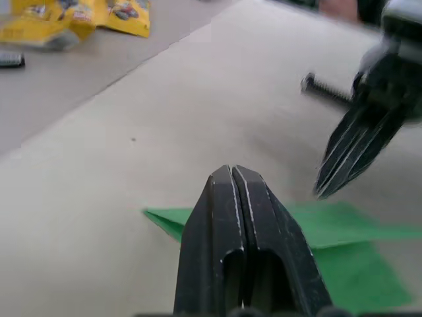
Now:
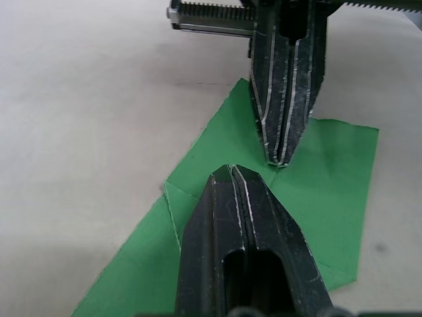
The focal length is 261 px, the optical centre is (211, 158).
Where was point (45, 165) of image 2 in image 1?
hidden
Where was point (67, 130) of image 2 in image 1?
hidden
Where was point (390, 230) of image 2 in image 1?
out of view
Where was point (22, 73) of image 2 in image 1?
[206, 142]
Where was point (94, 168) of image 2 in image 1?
hidden
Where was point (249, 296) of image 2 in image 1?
on the gripper
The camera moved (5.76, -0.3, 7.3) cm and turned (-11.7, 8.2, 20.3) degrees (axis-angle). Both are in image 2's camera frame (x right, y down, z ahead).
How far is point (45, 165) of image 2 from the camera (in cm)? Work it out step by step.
Match in image 1: hidden, so can't triangulate
Depth by eye ≈ 10.6 cm
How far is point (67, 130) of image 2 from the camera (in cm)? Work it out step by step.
Match in image 1: hidden, so can't triangulate
Depth by eye ≈ 11.9 cm
